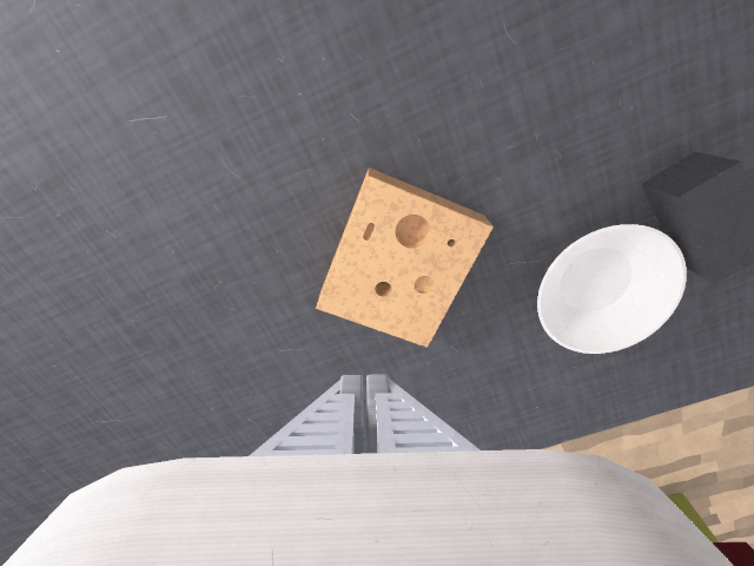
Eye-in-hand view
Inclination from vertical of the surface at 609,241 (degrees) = 51
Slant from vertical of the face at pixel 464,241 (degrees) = 90
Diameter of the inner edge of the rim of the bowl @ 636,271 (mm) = 94
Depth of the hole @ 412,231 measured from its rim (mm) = 9
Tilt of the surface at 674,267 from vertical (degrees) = 36
